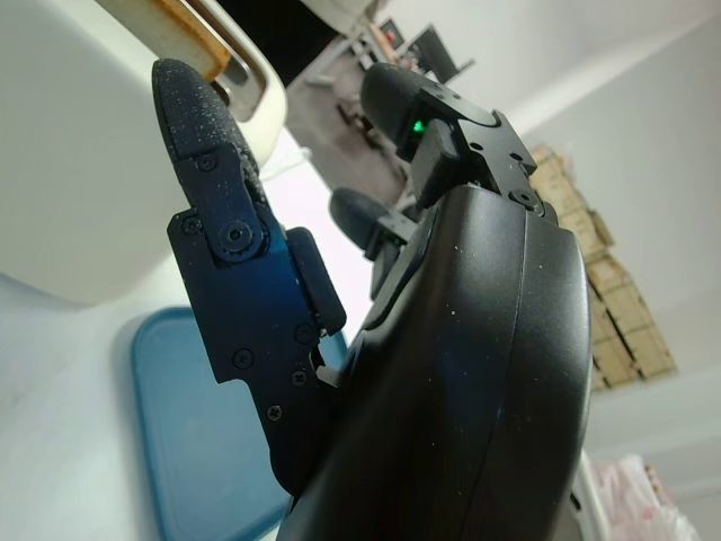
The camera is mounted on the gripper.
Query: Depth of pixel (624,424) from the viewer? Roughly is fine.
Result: 317cm
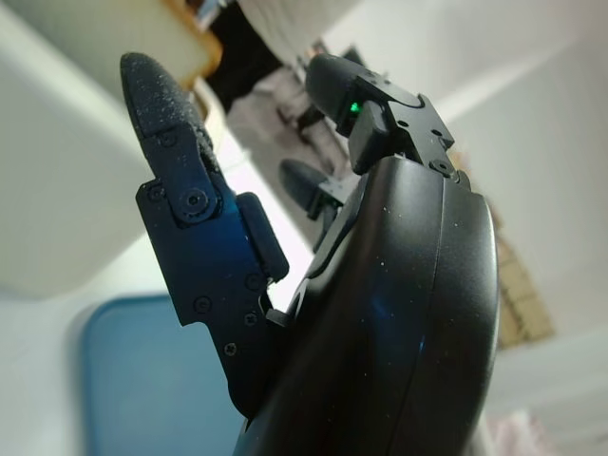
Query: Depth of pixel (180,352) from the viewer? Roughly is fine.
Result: 26cm
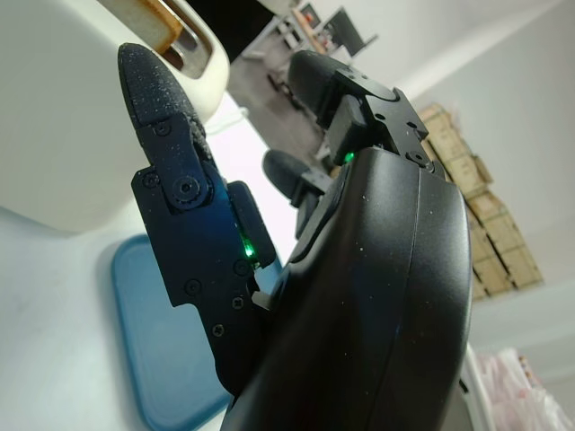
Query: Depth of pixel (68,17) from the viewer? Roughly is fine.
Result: 11cm
